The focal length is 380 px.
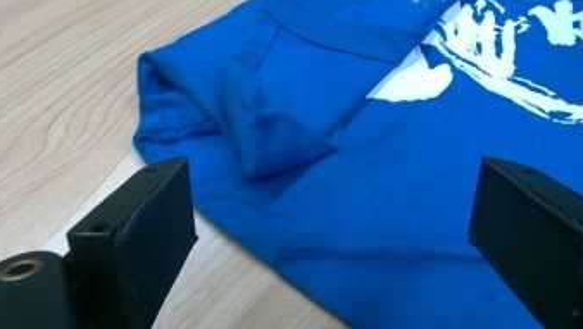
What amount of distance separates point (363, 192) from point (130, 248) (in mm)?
99

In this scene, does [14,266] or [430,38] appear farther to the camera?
[430,38]

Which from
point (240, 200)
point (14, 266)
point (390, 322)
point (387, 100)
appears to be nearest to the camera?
point (14, 266)

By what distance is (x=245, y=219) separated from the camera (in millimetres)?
141

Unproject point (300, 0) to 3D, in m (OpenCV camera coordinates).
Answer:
(0.005, -0.085, 0.196)

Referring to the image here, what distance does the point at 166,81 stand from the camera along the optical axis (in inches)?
6.32

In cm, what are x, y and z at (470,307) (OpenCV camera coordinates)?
(6.2, 5.0, 12.7)

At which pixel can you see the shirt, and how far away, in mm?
[421, 167], 155 mm

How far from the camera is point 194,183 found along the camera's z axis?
0.489 ft

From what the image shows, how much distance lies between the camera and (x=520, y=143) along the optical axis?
0.162 metres

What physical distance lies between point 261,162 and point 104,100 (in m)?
0.088

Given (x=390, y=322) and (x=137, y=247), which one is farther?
(x=390, y=322)

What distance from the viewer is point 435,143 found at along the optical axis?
16.1 centimetres

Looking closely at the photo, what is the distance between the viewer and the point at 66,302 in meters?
0.057

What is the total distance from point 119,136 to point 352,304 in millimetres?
118

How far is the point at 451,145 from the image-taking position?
6.34 inches

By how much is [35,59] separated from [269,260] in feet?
0.506

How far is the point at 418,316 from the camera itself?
4.93 inches
